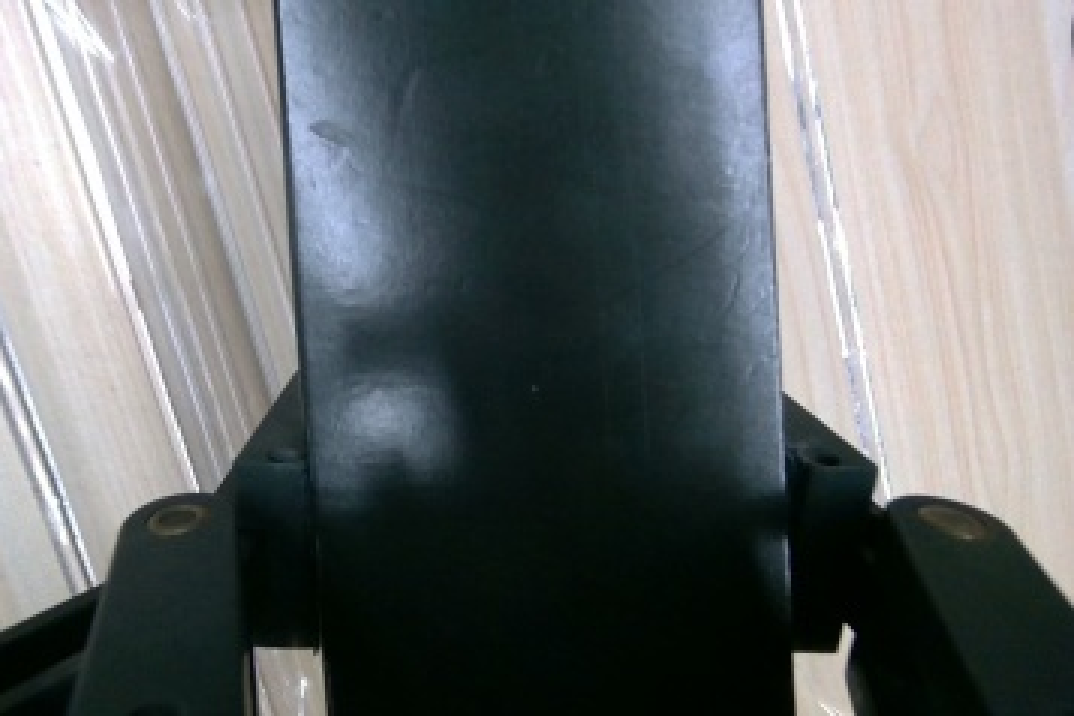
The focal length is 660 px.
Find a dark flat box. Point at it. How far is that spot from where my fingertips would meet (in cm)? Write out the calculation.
Where the fingertips would meet: pixel (513, 398), depth ≈ 11.2 cm
Dark flat box: pixel (533, 347), depth ≈ 6.8 cm
Ahead = object depth - fingertip depth = 6.8 - 11.2 = -4.4 cm
Right of the fingertips ≈ -0.1 cm
Down from the fingertips ≈ -0.8 cm
Distance = √(ahead² + right² + down²) = √((-4.4)² + (-0.1)² + (-0.8)²) = 4.5 cm
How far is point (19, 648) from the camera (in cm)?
6.3
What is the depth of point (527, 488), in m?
0.069
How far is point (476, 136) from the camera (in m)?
0.067
